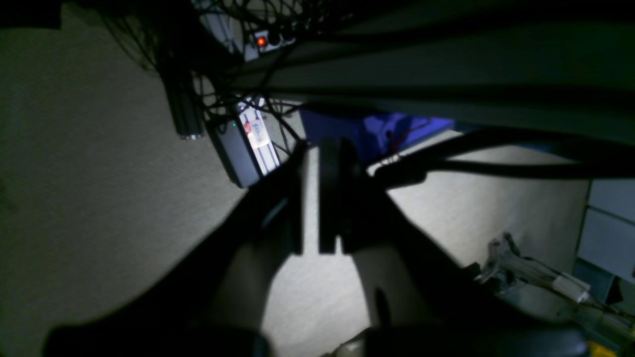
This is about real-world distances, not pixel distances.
| line length pixel (x=46, y=77) to pixel (x=490, y=219) | 1918 millimeters |
| line length pixel (x=351, y=64) to pixel (x=34, y=337) | 1080 millimeters |
| line length pixel (x=312, y=343) to pixel (x=575, y=57) | 1365 millimeters |
